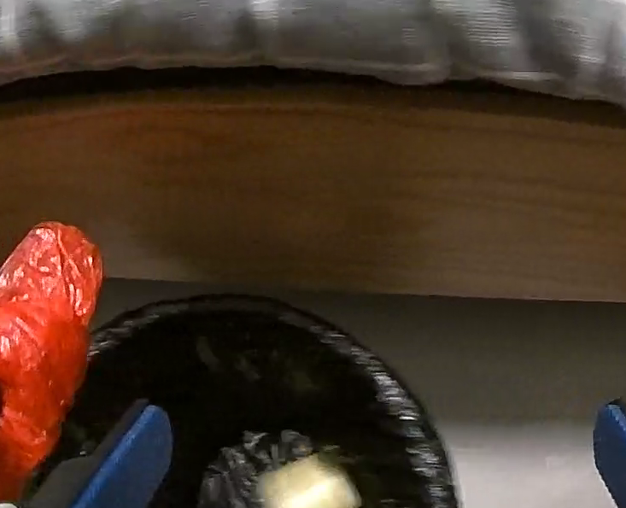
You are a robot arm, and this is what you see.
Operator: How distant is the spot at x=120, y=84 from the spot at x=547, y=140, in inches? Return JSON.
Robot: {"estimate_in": 6.8}
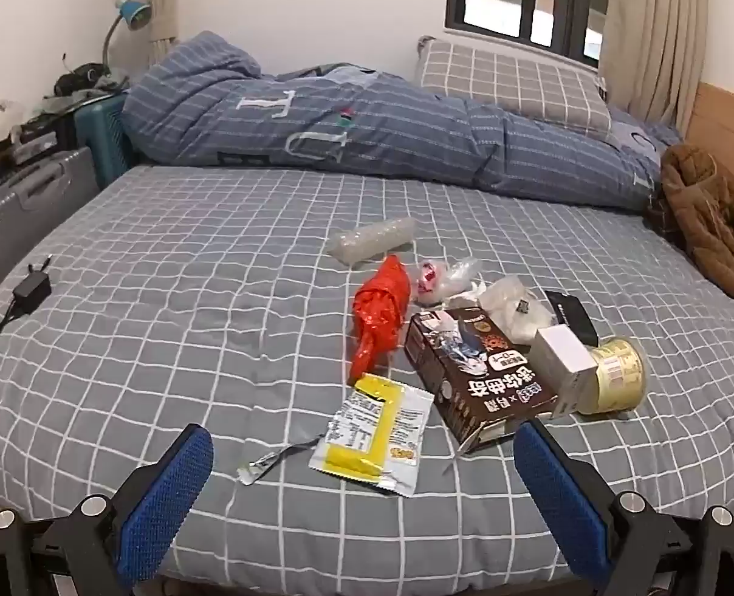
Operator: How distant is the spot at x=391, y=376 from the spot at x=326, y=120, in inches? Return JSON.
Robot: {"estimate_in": 27.7}
